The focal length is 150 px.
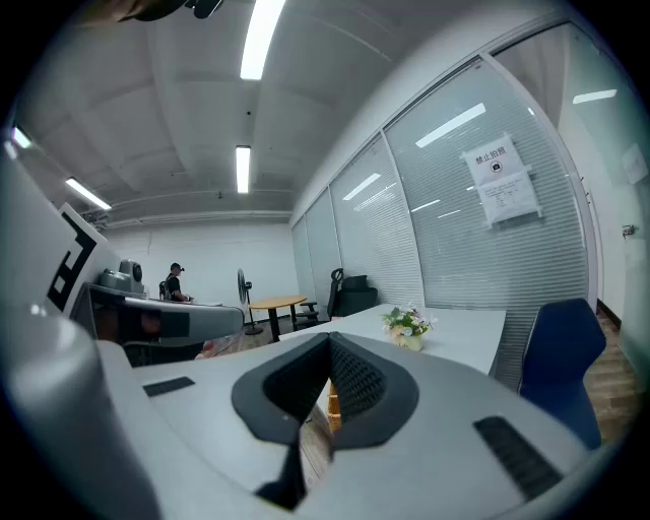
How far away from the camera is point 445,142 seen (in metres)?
0.763

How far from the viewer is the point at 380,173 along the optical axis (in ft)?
4.363

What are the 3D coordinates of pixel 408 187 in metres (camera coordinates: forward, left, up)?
(1.099, -0.649, 0.575)

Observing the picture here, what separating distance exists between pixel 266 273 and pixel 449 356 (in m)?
3.808

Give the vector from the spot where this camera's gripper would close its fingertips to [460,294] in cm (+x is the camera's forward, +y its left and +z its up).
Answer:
(70.8, -87.5, -18.3)

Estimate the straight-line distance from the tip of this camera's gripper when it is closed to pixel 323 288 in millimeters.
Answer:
2519

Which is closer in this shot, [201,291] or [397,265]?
[397,265]

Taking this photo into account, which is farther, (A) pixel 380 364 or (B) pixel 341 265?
(B) pixel 341 265

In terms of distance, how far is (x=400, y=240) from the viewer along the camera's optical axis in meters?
1.218

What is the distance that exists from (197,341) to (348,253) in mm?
1825

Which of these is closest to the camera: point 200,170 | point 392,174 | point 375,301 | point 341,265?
point 392,174

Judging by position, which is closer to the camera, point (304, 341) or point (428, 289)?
point (304, 341)

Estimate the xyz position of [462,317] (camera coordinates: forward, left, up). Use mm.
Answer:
(692, -778, -344)

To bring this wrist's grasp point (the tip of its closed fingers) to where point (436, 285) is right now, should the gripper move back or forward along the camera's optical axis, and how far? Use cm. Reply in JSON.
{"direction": "forward", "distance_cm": 86.5}

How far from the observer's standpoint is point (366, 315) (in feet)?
3.781

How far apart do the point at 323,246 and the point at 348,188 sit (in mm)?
1016

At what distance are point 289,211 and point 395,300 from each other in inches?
130.55

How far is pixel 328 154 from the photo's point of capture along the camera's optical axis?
207.9cm

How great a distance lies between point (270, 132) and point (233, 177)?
58.74 inches

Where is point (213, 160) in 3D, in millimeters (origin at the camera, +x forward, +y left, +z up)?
(2333, 2292, 1944)

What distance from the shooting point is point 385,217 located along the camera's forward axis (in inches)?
52.71

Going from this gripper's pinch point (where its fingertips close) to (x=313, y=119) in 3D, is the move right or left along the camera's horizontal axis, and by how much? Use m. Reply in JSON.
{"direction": "left", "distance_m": 0.242}

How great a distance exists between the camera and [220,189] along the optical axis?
9.957ft

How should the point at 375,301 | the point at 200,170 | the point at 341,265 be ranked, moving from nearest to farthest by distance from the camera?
1. the point at 375,301
2. the point at 341,265
3. the point at 200,170

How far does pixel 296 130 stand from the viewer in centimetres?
215.8

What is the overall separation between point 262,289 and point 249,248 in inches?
43.26

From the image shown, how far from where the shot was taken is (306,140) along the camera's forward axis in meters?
2.407
